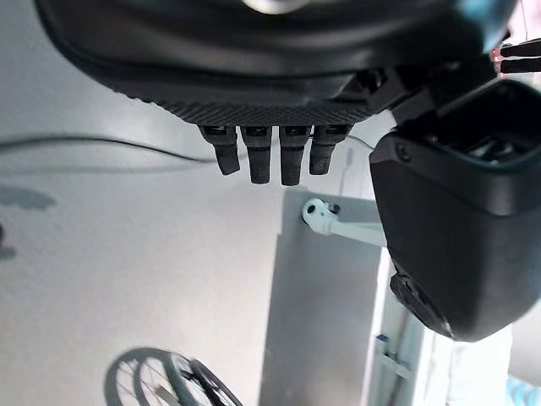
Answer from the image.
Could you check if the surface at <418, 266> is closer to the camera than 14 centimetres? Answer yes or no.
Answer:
yes
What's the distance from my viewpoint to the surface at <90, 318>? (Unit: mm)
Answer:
about 491 millimetres
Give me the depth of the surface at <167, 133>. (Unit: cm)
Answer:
about 54.2 centimetres
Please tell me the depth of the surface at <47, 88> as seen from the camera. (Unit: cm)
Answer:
about 41.0 centimetres
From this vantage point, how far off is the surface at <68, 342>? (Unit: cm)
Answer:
about 47.2 centimetres
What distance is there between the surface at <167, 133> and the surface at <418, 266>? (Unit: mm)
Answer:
about 572 millimetres
